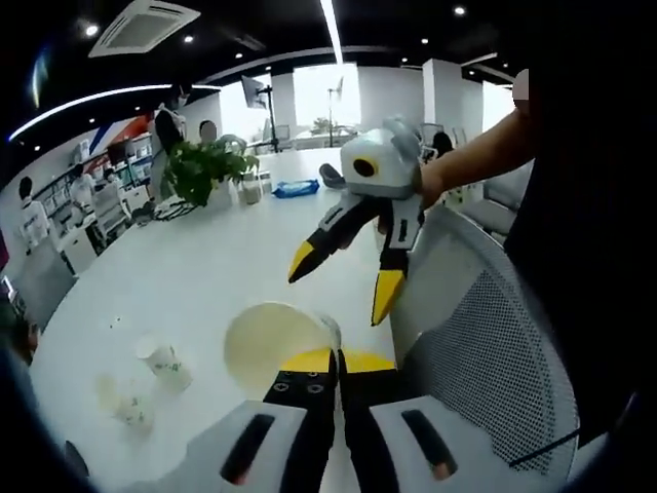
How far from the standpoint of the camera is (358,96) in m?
4.480

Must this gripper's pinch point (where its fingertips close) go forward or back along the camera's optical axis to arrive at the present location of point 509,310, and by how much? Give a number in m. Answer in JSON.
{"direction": "forward", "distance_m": 0.044}

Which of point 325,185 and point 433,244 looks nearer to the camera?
point 433,244

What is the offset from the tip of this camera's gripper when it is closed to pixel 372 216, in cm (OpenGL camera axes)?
(5.0, 8.7, -14.0)

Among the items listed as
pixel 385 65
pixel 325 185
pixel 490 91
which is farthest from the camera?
pixel 385 65

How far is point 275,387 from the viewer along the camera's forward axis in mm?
64

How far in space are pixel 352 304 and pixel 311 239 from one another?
0.163m

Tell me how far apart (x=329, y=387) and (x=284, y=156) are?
5.842 ft

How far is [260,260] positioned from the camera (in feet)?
1.570

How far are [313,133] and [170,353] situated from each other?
4.240m

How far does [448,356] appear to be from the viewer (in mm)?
243

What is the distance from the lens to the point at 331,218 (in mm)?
254

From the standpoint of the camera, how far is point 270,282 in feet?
1.352

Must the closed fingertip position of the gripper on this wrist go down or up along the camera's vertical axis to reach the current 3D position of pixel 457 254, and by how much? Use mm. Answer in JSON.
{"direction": "up", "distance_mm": 37}

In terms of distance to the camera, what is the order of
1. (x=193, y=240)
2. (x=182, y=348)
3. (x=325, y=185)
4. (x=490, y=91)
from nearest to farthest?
1. (x=182, y=348)
2. (x=193, y=240)
3. (x=325, y=185)
4. (x=490, y=91)

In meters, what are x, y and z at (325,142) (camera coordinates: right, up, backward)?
(-0.124, 1.628, -3.158)

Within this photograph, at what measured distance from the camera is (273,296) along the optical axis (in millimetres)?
382

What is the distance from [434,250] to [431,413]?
30.6cm

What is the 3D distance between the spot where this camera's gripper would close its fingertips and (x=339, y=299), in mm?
249

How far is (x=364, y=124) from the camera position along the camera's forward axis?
4.840 metres

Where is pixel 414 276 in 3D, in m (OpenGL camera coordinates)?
(0.137, -0.054, -0.350)

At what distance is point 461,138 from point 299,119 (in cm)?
395.0

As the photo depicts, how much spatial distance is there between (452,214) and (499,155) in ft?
0.399

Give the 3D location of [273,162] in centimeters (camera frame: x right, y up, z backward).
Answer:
(-43.5, 59.7, -144.8)

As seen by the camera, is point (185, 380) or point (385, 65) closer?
point (185, 380)

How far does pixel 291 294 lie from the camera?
1.263ft

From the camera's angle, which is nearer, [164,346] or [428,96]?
[164,346]
